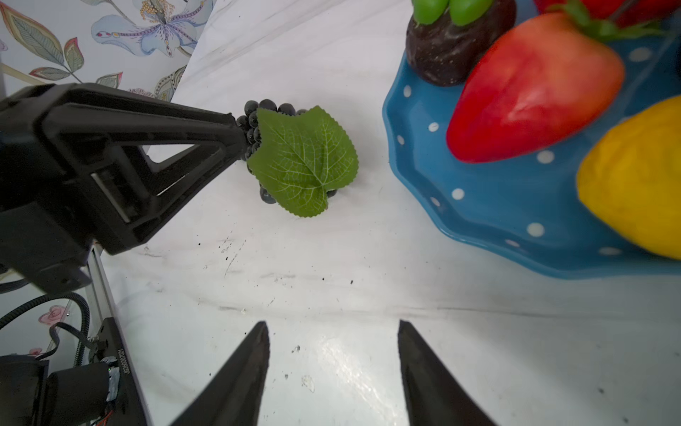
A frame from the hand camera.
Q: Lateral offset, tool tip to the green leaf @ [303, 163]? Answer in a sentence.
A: Centering the tool tip on the green leaf @ [303, 163] calls for a sideways translation of 1.9 centimeters left.
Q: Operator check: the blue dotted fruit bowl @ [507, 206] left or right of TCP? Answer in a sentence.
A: Horizontally, the blue dotted fruit bowl @ [507, 206] is offset from the gripper to the right.
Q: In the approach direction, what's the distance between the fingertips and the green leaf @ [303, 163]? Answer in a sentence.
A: To be level with the green leaf @ [303, 163], the gripper must still advance 8.2 centimeters.
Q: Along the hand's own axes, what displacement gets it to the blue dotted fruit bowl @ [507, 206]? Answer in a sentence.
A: The fingertips will meet the blue dotted fruit bowl @ [507, 206] after a gripper-frame move of 10.3 centimeters right, 2.4 centimeters up and 6.4 centimeters forward.
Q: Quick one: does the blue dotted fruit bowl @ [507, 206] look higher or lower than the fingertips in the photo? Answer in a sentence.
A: The blue dotted fruit bowl @ [507, 206] is higher in the photo.
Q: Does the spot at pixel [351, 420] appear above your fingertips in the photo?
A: No.
